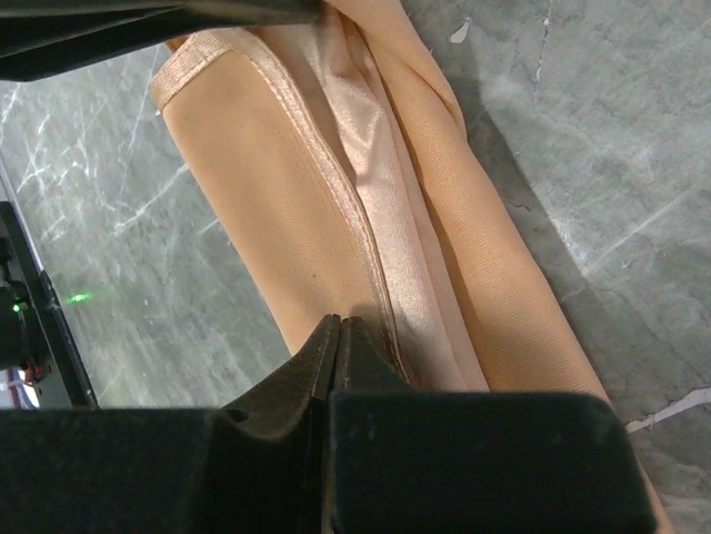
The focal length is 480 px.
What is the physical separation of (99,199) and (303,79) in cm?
19.6

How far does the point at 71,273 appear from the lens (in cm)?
32.7

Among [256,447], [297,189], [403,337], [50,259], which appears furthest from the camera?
[50,259]

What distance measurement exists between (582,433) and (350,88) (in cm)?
11.8

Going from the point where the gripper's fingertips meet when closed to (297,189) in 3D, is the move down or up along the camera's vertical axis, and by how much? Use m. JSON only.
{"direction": "up", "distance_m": 0.042}

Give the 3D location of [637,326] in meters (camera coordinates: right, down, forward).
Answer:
(0.062, 0.013, 0.105)

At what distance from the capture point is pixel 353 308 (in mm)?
148

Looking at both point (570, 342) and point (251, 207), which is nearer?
point (570, 342)

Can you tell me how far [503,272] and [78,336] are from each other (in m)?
0.320

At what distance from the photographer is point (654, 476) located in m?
0.107

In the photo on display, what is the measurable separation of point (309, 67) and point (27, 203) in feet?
1.093

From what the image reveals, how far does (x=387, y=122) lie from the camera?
0.421 feet

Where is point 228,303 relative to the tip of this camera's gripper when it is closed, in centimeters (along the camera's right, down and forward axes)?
(-5.1, -0.3, 5.9)

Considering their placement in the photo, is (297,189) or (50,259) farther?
(50,259)

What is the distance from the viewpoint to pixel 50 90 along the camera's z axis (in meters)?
0.309

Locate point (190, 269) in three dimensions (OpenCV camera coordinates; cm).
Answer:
(-7.7, 0.1, 22.5)

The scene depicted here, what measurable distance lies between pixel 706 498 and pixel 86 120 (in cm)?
32.1

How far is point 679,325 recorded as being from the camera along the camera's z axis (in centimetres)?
10.0

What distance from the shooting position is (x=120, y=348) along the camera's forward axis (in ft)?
0.956

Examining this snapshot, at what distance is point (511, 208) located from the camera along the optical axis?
0.395ft

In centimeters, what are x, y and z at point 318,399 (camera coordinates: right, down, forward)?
(-0.6, 2.3, 8.2)

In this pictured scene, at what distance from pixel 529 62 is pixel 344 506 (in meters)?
0.112

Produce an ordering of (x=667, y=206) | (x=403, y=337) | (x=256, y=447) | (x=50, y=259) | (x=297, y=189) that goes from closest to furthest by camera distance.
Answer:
(x=256, y=447), (x=667, y=206), (x=403, y=337), (x=297, y=189), (x=50, y=259)

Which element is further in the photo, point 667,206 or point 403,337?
point 403,337

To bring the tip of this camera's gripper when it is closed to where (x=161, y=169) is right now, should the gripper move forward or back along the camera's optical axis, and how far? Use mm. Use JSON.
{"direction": "forward", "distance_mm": 80}

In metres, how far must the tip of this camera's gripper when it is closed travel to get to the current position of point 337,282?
0.014

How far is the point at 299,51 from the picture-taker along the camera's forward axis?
141mm
